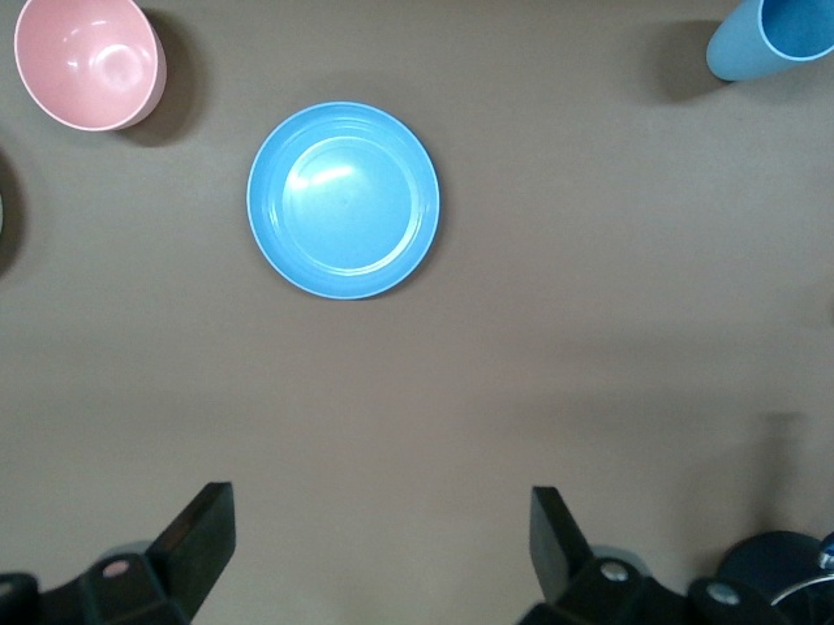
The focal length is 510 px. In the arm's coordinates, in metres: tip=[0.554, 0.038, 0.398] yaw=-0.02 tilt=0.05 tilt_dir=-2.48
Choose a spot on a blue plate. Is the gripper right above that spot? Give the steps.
Blue plate: at (343, 198)
Where the gripper would land: (421, 315)
Offset right in the image: about -0.081 m
Offset up in the image: about 0.126 m
Image right, in the arm's axes = (cos(yaw), sin(yaw)) = (cos(-0.02), sin(-0.02)) = (1.000, -0.020)
Image up, in the arm's axes = (-sin(yaw), cos(yaw)) = (0.020, 1.000)
Move = offset right * image right + offset up * image up = -0.081 * (1.000, -0.020) + 0.126 * (0.020, 1.000) = (-0.078, 0.128) m
Goal = tip + move = (0.554, 0.038) + (-0.078, 0.128) = (0.476, 0.166) m
Length of the move = sqrt((-0.078)^2 + 0.128^2) = 0.150 m
Lined up (within 0.02 m)? 0.150 >= 0.02, so no
